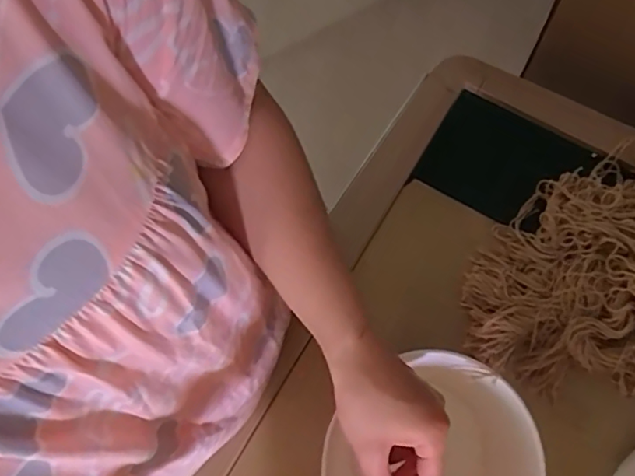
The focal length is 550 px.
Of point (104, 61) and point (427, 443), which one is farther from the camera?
point (427, 443)

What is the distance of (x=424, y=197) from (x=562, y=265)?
166 millimetres

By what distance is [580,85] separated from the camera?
0.73 m

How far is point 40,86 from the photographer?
0.740 feet

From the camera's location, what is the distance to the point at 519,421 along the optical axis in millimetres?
416

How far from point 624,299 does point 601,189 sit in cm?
12.6

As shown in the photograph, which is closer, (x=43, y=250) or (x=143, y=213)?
(x=43, y=250)

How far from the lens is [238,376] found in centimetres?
44.6

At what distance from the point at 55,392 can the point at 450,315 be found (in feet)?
1.27

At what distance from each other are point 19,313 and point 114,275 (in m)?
0.04

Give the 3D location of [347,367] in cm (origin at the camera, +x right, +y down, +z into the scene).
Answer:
(2.1, 8.3, 36.1)

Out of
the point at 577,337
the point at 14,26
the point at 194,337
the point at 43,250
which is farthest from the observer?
the point at 577,337

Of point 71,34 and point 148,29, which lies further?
point 148,29

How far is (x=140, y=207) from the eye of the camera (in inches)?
10.94

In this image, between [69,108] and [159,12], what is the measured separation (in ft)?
0.23

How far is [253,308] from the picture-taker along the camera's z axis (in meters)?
0.42

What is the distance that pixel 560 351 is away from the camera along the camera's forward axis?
1.703 feet

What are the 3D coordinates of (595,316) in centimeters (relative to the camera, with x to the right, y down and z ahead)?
(26.8, 7.5, 50.7)

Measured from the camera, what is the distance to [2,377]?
0.26 m

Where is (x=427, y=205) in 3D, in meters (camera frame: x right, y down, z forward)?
(0.126, -0.037, 0.613)

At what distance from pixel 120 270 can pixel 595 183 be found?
1.615 feet

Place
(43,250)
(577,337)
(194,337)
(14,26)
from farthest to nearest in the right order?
(577,337) > (194,337) > (43,250) > (14,26)

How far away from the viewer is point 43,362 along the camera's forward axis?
272 mm
